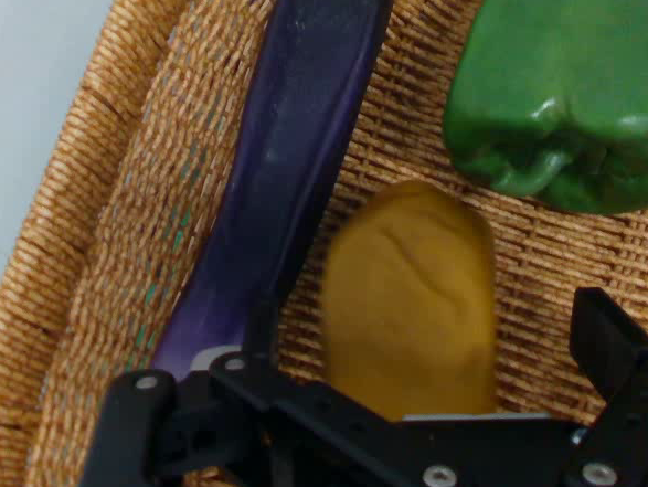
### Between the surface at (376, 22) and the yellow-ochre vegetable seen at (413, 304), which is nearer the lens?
yellow-ochre vegetable seen at (413, 304)

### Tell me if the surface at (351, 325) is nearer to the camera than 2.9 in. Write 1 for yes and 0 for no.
0

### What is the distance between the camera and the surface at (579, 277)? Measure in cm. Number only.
21.9

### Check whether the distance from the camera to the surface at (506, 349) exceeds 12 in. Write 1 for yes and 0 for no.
0

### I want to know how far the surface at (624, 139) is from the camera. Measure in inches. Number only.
6.6

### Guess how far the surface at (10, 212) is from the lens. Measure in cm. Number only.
28.1

